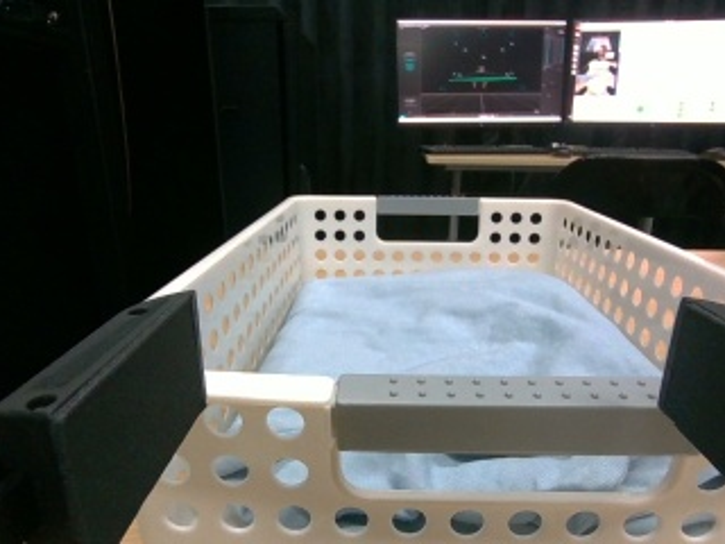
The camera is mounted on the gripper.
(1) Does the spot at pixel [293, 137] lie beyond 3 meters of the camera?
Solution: no
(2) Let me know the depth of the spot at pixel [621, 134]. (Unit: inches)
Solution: 75.7
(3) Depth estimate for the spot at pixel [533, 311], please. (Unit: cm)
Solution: 23.5
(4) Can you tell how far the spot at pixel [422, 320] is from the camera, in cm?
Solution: 25.5
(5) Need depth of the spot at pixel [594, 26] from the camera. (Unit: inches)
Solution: 66.4
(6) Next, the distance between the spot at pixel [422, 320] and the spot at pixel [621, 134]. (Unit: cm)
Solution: 203.1
